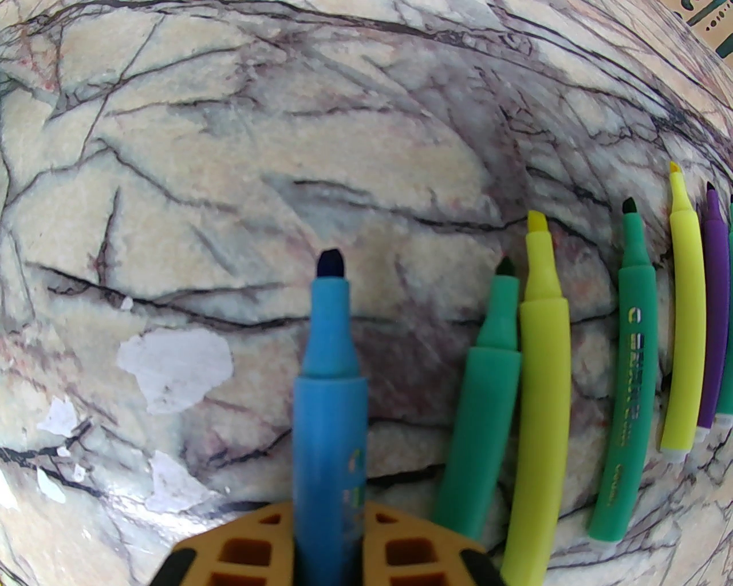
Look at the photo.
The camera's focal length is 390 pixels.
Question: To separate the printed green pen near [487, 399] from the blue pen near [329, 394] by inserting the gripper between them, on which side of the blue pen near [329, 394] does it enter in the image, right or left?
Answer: right

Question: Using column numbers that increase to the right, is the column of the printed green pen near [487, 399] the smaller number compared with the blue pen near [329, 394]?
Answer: no

